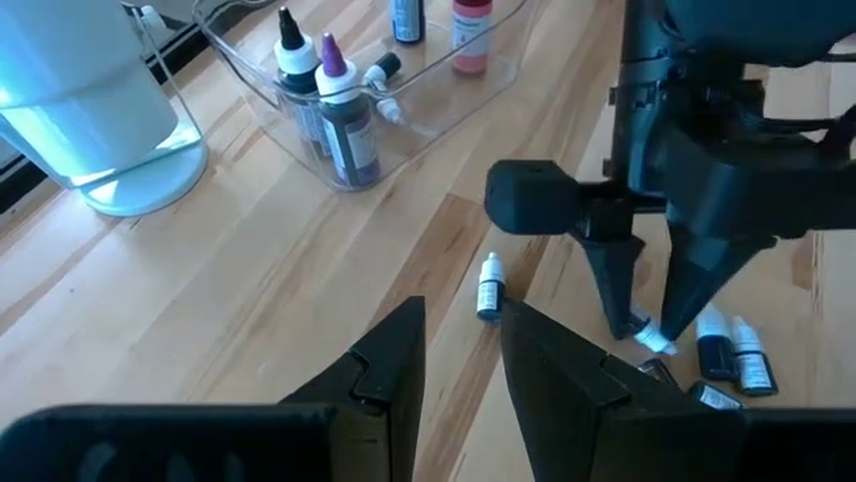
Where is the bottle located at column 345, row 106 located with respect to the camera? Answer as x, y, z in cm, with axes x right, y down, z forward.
(-5.7, -9.2, 29.0)
